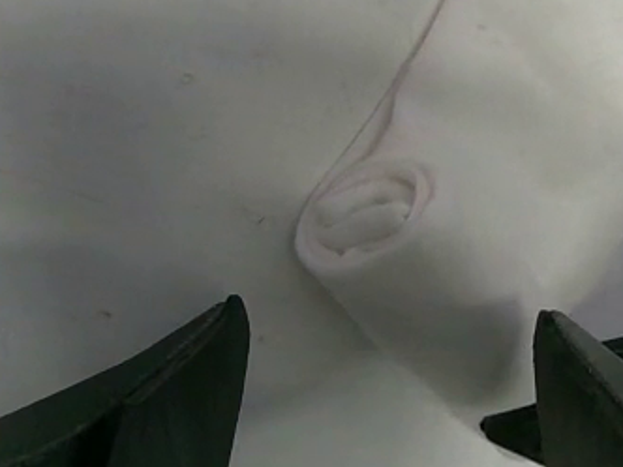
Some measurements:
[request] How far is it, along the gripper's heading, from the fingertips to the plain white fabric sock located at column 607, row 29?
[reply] 6.9cm.
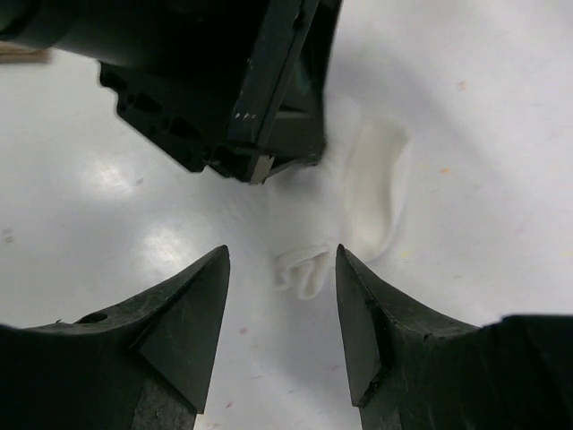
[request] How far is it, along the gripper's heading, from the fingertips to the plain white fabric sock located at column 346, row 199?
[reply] 5.7cm.
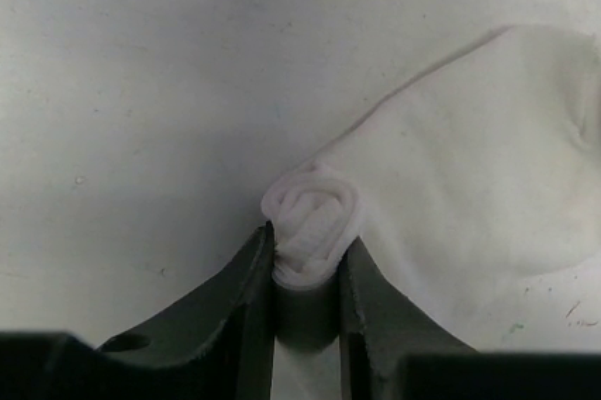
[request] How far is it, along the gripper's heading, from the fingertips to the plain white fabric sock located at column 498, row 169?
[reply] 3.9cm.
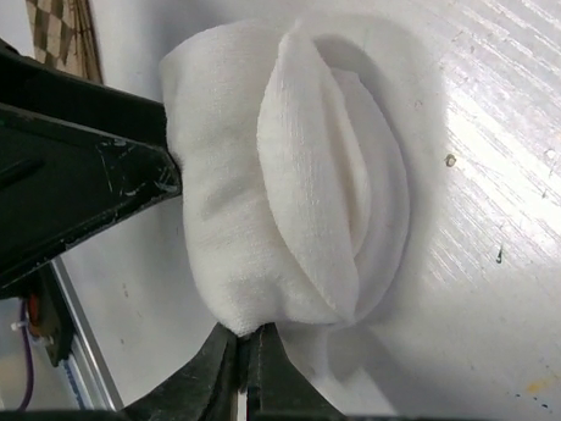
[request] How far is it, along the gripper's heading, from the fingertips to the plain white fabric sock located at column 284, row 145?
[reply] 1.2cm.
